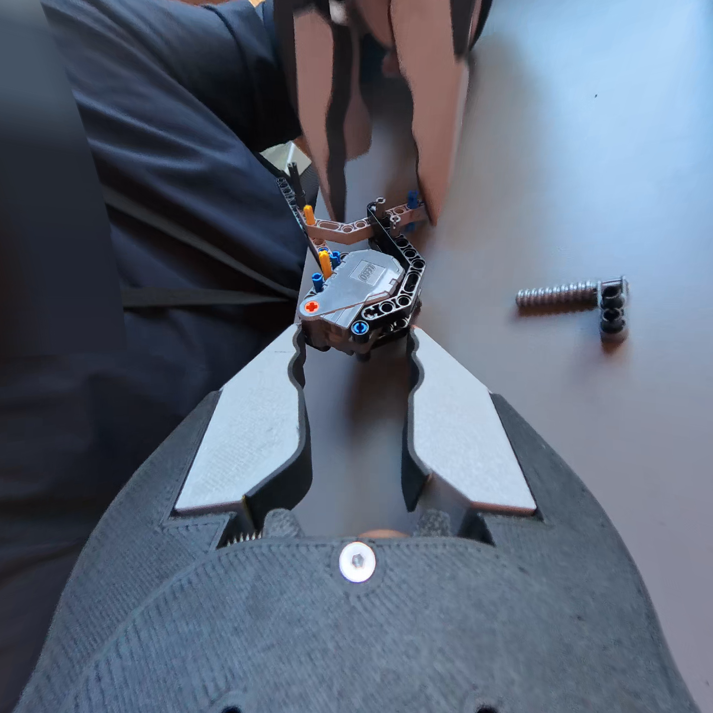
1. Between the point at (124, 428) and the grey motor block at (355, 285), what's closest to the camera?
grey motor block at (355, 285)
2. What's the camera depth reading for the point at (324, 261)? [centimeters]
13.9
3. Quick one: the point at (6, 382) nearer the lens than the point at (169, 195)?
yes
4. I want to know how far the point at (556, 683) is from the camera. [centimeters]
3.8
